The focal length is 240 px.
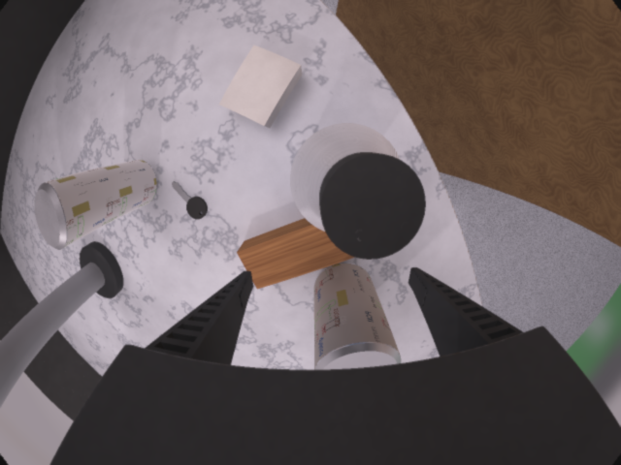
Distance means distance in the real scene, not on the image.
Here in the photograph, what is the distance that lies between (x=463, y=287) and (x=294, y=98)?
0.998 ft

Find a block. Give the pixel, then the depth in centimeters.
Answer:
(288, 253), 21.8 centimeters

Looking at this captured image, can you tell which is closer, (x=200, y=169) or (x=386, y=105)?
(x=386, y=105)

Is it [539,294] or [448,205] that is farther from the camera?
[539,294]

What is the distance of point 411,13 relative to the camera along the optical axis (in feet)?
1.285

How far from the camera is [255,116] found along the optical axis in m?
0.175

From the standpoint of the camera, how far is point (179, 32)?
160mm

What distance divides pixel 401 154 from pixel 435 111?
2.237 feet

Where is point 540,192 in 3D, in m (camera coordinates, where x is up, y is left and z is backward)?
(0.100, -0.572, -0.384)

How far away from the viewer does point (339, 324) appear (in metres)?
0.166

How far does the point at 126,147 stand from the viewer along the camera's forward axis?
205mm

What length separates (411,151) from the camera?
20.9 centimetres

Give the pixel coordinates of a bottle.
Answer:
(358, 191)

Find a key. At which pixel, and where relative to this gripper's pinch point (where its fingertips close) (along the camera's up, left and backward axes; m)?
(192,202), offset (0.058, 0.136, -0.088)

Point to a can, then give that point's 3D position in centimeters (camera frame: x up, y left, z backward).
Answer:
(350, 321), at (-6.5, -3.0, -16.4)

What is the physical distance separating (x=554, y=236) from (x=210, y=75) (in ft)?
7.599

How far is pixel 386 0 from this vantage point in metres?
0.421

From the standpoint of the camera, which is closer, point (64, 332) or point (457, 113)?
point (64, 332)

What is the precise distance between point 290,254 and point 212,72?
19.7 centimetres

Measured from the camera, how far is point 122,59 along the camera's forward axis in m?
0.164

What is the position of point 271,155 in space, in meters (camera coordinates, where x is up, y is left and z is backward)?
(0.073, 0.037, -0.213)
